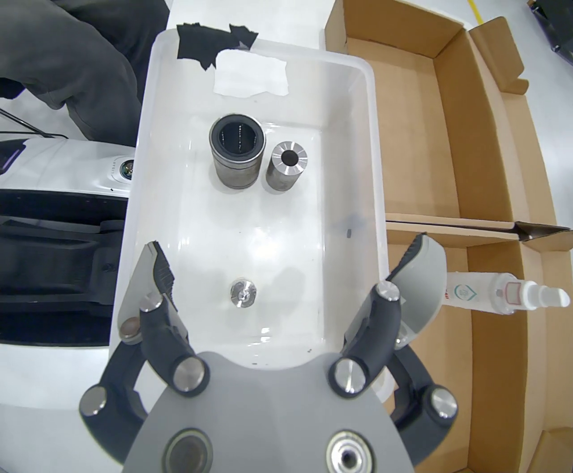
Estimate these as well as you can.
Q: Am I right that the white tray near (372, 133) is closer to the camera than the grey cylinder near (288, 166), or not?
A: Yes
Q: depth check: the point at (448, 270) beyond the point at (52, 285)?
A: No
Q: Does the point at (61, 337) fall at a range of less than 20 centimetres from the camera?
A: No
Q: How much extra depth does the point at (386, 52) have over the point at (208, 67)? Round it. Say it as you would aloud.
A: Thirteen centimetres
Q: Seen from the camera, which is farther off, the point at (249, 249) or the point at (66, 439)?
A: The point at (66, 439)
